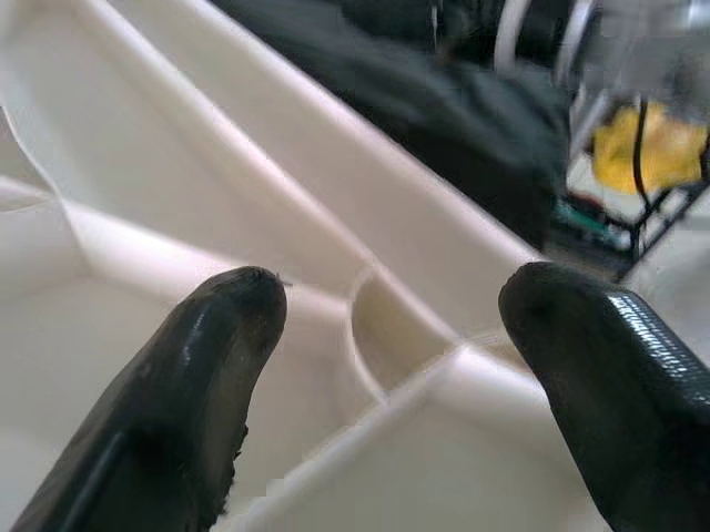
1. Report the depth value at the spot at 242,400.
7.8 cm
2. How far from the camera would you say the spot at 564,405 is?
7.9 cm
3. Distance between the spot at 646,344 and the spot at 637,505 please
2.3 cm
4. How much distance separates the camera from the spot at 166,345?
6.4 cm
